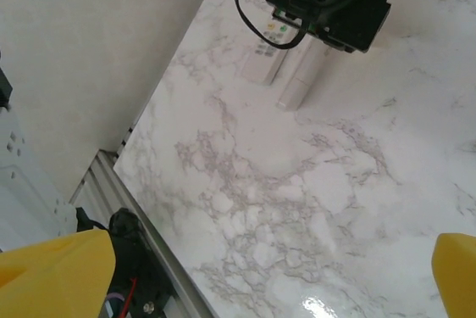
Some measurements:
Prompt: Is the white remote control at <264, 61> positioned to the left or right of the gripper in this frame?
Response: left

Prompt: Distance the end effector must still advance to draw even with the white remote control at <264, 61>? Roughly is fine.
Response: roughly 0.36 m

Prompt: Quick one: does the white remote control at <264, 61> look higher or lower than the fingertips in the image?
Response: higher

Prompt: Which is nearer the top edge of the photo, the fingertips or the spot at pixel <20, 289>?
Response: the fingertips

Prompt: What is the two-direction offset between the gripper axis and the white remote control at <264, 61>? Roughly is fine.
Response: 0.01 m left; 0.04 m down

